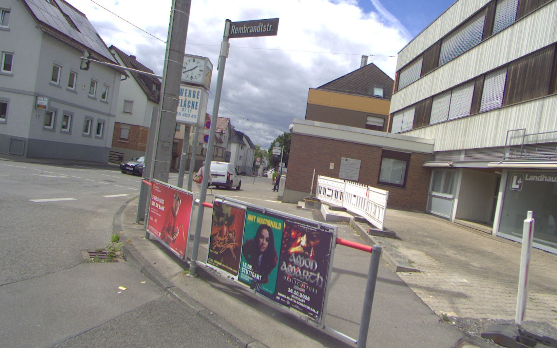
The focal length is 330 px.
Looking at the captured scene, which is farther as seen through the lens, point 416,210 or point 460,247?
point 416,210

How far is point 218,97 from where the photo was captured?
445 centimetres

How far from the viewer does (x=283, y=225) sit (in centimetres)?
955

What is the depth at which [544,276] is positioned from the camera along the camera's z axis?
621 cm

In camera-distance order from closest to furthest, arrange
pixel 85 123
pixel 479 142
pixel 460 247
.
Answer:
pixel 460 247 < pixel 479 142 < pixel 85 123

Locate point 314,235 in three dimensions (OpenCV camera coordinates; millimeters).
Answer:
(942, 1525, 8566)

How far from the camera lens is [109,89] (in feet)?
102

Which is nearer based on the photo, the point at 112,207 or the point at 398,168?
the point at 112,207

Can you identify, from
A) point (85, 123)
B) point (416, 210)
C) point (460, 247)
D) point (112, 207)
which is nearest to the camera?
point (460, 247)

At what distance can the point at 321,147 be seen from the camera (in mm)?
17147

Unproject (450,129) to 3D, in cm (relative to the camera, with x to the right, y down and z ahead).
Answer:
(810, -200, 1528)

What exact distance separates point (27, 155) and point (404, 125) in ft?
82.3

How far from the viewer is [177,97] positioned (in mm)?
7096

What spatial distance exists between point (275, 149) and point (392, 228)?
127 feet

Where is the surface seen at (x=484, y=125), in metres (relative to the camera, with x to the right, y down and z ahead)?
(8.12, -1.83, 12.76)

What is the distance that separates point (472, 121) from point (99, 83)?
28.7 meters

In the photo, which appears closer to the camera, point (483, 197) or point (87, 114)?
point (483, 197)

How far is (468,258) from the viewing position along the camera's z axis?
706 cm

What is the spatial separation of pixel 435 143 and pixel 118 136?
3363cm

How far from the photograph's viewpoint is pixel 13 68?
23316 mm

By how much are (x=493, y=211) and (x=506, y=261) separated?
25.6ft

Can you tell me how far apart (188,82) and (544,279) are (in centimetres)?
1162

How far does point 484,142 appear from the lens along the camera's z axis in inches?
495
